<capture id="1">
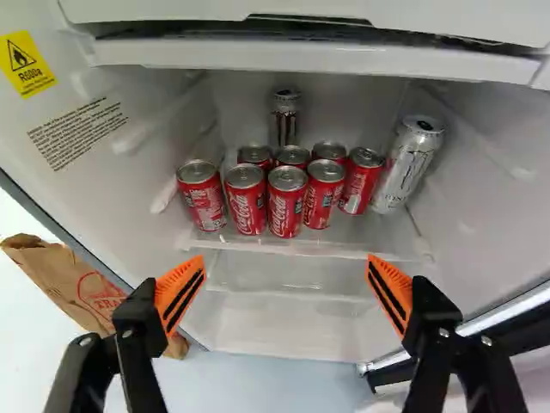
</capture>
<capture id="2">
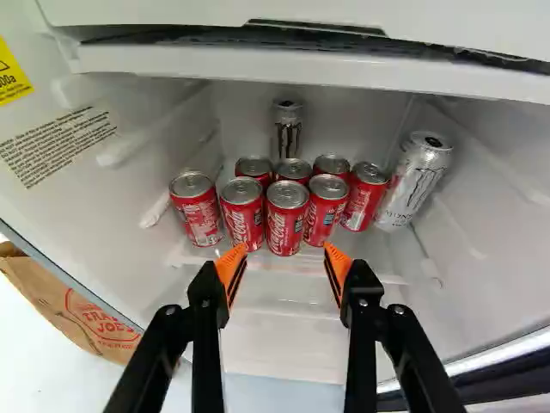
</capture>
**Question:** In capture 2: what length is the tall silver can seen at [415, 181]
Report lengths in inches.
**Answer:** End to end, the tall silver can seen at [415, 181] spans about 5.8 inches.

